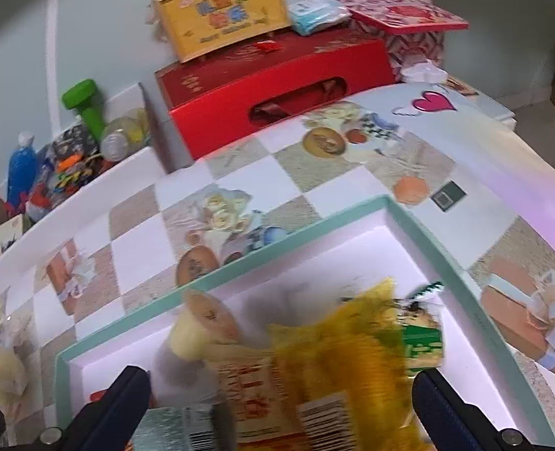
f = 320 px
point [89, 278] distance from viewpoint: 27.0 centimeters.
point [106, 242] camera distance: 29.2 centimeters.
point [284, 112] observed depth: 41.5 centimeters.
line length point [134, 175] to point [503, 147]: 40.1 centimeters.
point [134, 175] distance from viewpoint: 33.9 centimeters.
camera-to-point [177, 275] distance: 25.1 centimeters.
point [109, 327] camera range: 20.2 centimeters.
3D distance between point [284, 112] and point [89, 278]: 31.6 centimeters.
